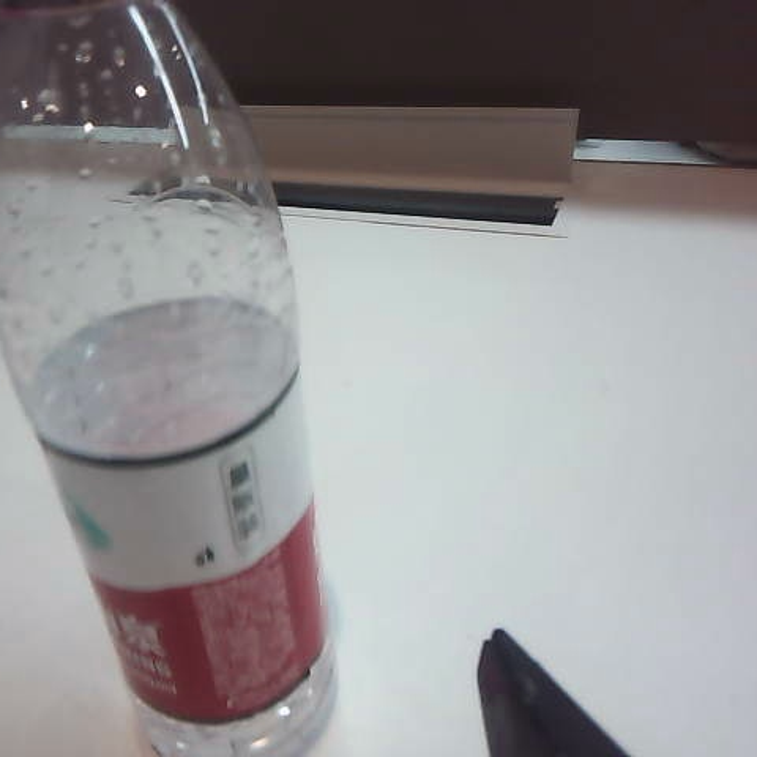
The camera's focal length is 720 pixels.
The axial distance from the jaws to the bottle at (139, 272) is 2.3 inches.
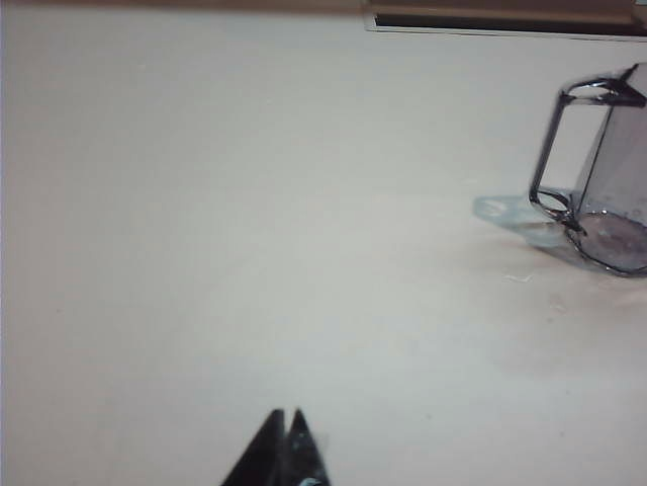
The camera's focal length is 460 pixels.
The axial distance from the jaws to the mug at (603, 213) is 7.1 inches.
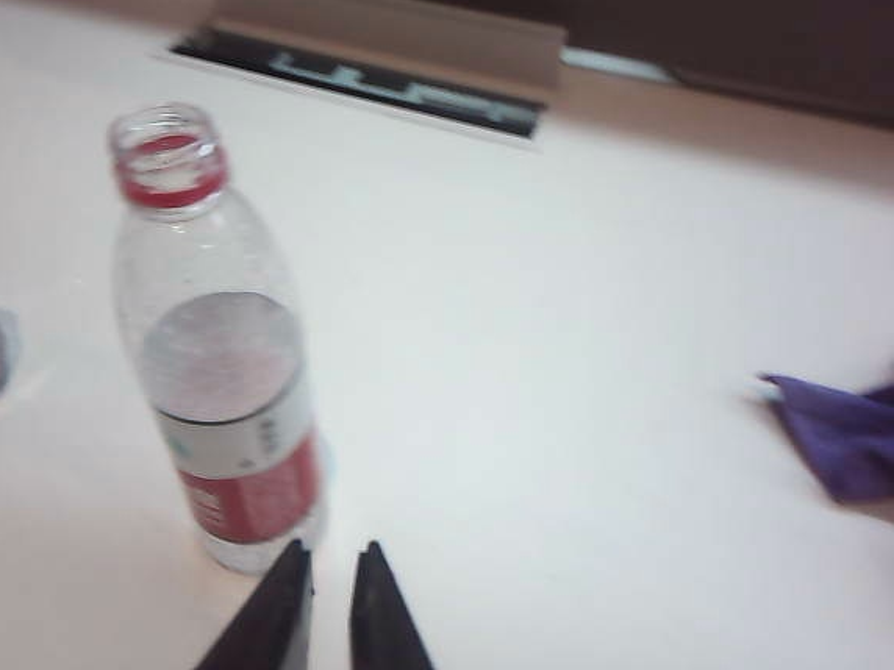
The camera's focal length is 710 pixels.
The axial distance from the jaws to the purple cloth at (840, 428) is 9.2 inches.
